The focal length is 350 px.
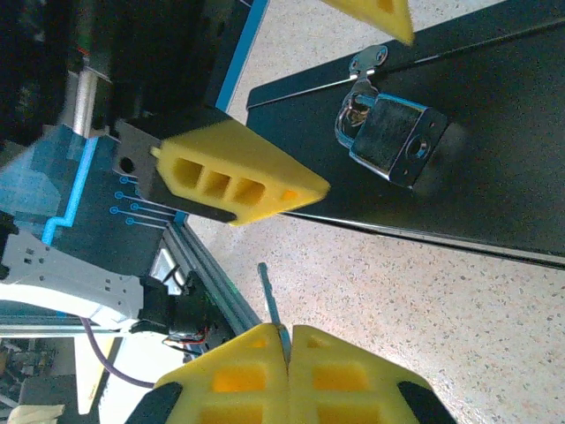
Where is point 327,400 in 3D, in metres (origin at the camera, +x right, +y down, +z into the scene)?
(0.007, 0.031, 0.058)

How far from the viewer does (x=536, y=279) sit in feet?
0.796

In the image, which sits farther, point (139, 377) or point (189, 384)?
point (139, 377)

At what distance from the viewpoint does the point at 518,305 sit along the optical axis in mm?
248

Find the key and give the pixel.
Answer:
(269, 296)

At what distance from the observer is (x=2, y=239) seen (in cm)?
33.6

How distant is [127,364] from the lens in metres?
0.860

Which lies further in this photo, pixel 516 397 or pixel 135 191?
pixel 135 191

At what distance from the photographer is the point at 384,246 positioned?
34.7 centimetres

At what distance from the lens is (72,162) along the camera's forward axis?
69.0 cm

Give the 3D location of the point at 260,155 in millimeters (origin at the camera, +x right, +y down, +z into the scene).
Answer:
(-9, -24, 140)

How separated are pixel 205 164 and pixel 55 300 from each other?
378 mm

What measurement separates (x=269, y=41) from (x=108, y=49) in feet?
1.928

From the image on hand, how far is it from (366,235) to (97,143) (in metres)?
0.599

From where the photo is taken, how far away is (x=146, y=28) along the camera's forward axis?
11.3 centimetres

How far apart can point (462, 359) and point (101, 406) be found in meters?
1.010

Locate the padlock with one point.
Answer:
(393,132)

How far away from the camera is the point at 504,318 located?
25.3cm

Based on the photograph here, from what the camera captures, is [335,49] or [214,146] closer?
[214,146]
